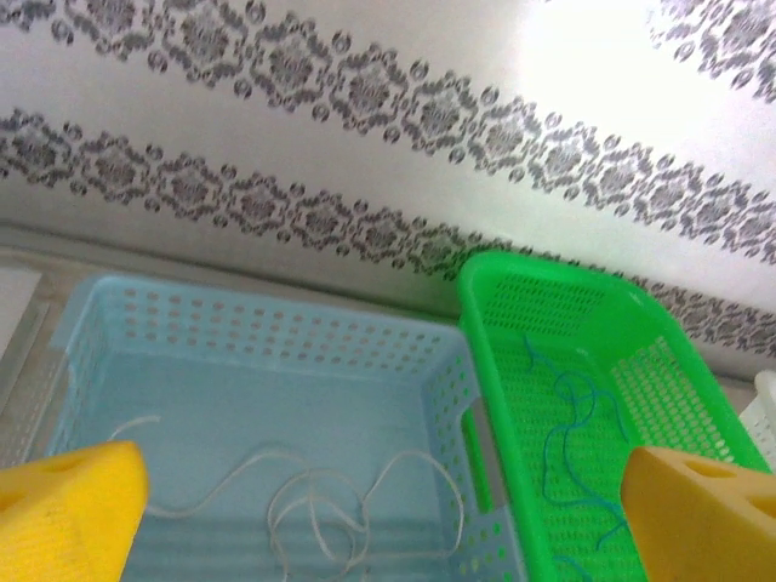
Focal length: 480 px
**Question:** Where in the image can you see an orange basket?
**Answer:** orange basket not found

**Question:** Point to the green plastic basket.
**Answer:** (534,273)

